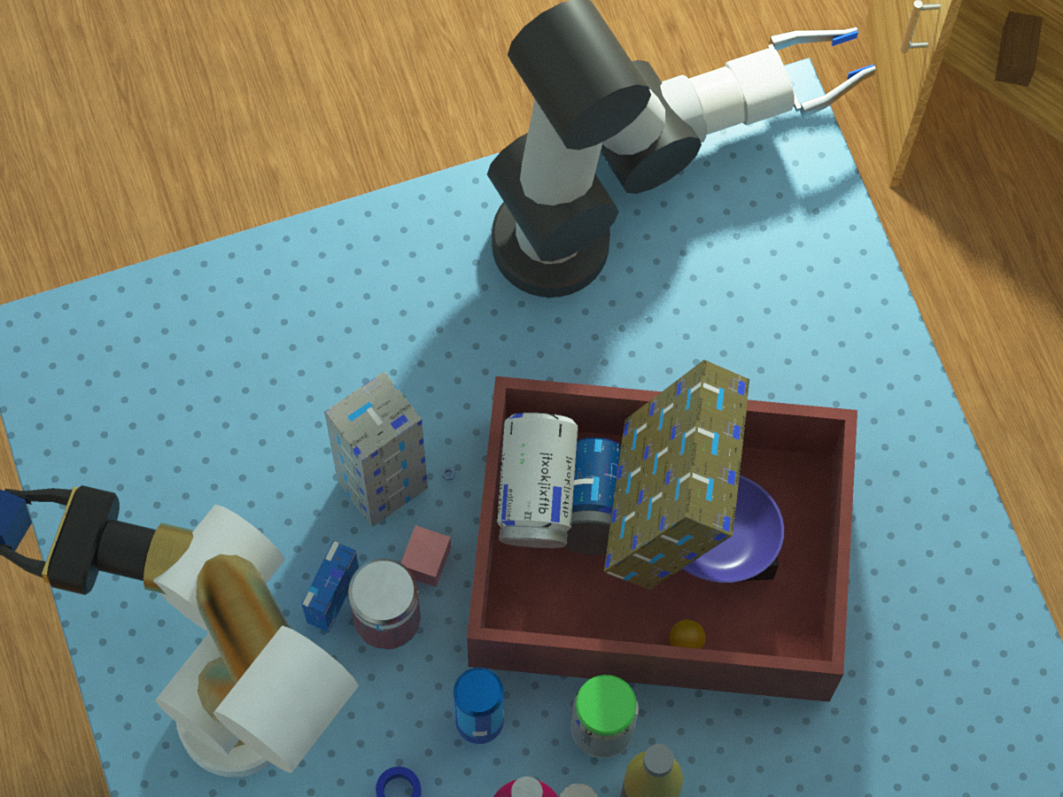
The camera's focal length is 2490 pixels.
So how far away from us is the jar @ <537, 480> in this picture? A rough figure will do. about 2.7 meters
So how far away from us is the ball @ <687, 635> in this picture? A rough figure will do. about 2.7 meters
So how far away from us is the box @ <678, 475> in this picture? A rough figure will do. about 2.6 meters
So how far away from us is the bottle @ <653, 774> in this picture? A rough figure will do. about 2.5 meters
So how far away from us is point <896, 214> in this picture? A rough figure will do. about 3.7 meters
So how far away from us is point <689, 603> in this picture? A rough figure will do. about 2.8 meters
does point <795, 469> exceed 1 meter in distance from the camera yep
